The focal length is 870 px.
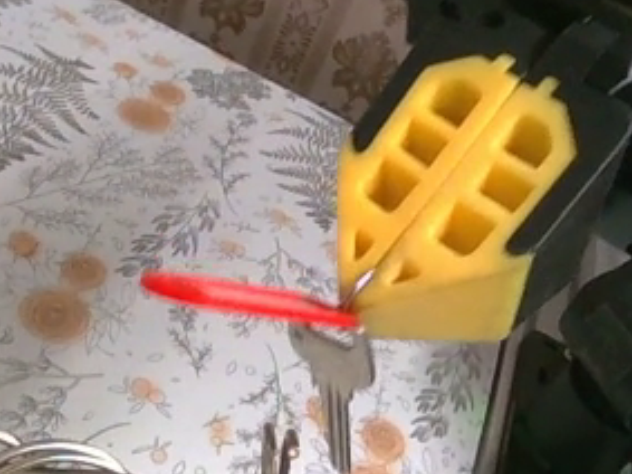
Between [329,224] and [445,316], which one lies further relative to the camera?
[329,224]

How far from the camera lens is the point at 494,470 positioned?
0.523 m

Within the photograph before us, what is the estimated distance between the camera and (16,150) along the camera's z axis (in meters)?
0.566

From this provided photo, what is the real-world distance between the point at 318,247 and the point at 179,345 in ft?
0.492

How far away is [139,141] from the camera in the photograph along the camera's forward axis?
2.051 feet

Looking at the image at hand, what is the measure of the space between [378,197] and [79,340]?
0.316 m

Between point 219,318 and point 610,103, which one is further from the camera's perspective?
point 219,318

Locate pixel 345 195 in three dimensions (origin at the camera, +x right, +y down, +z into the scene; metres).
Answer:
(0.006, -0.009, 0.197)

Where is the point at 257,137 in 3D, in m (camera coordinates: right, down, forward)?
(-0.047, -0.078, 0.685)

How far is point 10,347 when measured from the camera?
45.3cm

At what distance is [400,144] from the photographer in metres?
0.198

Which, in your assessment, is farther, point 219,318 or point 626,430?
point 219,318

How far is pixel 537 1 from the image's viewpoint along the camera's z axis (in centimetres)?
20.3

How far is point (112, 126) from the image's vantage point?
0.627 meters

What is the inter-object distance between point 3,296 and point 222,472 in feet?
0.514

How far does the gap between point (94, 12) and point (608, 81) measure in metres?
0.616

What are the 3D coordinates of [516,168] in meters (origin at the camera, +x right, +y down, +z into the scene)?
(0.042, -0.014, 0.187)

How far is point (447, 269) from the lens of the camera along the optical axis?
18.4 cm

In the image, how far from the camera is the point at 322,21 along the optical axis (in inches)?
30.81

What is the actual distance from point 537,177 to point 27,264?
0.380 meters

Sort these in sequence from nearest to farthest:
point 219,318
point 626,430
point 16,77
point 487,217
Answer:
1. point 487,217
2. point 626,430
3. point 219,318
4. point 16,77

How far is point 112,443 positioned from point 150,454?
0.066ft

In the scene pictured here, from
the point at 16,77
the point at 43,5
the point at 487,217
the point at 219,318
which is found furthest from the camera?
the point at 43,5
